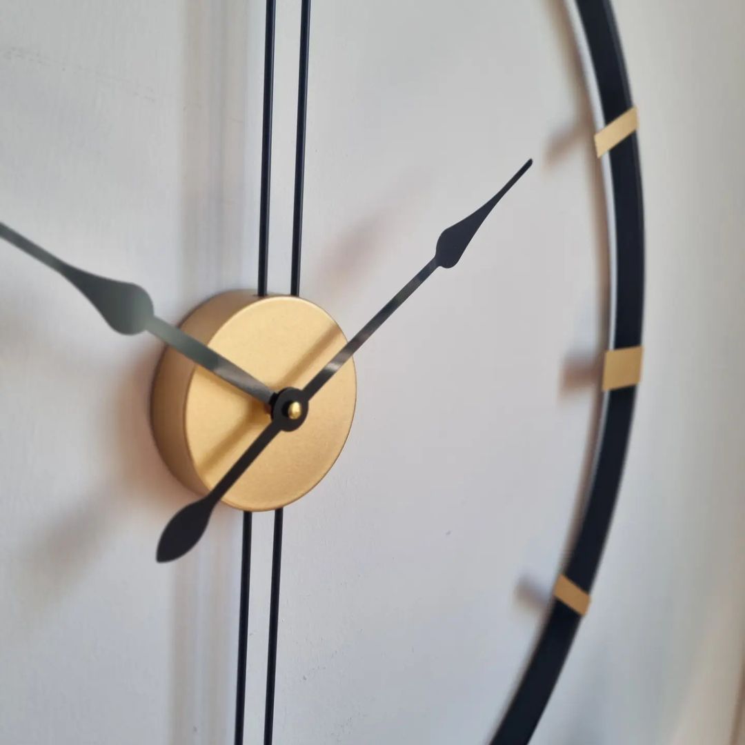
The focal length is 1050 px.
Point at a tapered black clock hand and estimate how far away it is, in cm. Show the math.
Pixel: (299, 399)
Edge pixels: (159, 559), (531, 160)
Apparent size = sqrt((531 - 159)**2 + (559 - 160)**2) = 546 px
True size ~ 22.9 cm
Depth = focal length * true size / apparent size = 1050 * 22.9 / 546 = 44.0 cm
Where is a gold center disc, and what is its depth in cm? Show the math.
Pixel: (236, 416)
Edge pixels: (223, 501), (291, 298)
Apparent size = sqrt((291 - 223)**2 + (501 - 298)**2) = 214 px
True size ~ 9.1 cm
Depth = focal length * true size / apparent size = 1050 * 9.1 / 214 = 44.6 cm
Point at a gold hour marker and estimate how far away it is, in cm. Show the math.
Pixel: (616, 131)
Edge pixels: (596, 150), (637, 113)
Apparent size = sqrt((637 - 596)**2 + (150 - 113)**2) = 55 px
True size ~ 3.3 cm
Depth = focal length * true size / apparent size = 1050 * 3.3 / 55 = 63.0 cm
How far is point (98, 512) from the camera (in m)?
0.443
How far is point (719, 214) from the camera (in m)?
0.768
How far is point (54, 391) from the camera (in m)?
0.426
